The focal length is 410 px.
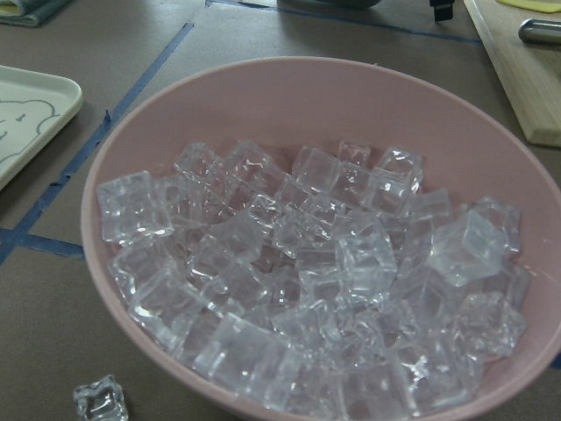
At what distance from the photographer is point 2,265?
0.245 metres

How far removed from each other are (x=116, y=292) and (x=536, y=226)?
177mm

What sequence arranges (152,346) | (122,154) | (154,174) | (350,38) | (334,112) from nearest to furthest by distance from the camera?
(152,346) < (122,154) < (154,174) < (334,112) < (350,38)

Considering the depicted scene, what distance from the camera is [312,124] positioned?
251mm

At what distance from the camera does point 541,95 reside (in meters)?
0.385

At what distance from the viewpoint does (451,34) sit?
49.7 centimetres

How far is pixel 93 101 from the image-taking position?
14.23 inches

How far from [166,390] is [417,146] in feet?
0.624

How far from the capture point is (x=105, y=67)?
400mm

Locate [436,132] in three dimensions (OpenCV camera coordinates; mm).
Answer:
(87, -45, 229)

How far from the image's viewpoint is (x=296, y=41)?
1.509 feet

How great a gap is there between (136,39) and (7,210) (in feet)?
0.828

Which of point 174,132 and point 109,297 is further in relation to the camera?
point 174,132

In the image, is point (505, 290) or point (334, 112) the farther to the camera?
point (334, 112)

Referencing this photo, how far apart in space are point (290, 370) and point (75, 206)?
0.213 meters

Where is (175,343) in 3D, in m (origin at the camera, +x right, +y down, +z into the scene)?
(-0.034, 0.042, 0.133)

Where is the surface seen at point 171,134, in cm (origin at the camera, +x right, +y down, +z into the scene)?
(-5.8, -4.1, 21.5)

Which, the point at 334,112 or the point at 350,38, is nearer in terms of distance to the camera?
the point at 334,112

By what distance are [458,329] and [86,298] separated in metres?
0.197

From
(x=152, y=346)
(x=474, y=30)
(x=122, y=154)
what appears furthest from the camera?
(x=474, y=30)

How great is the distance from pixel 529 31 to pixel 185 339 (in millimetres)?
499

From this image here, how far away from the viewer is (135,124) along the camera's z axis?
19.4cm

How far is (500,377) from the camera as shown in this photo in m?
0.140
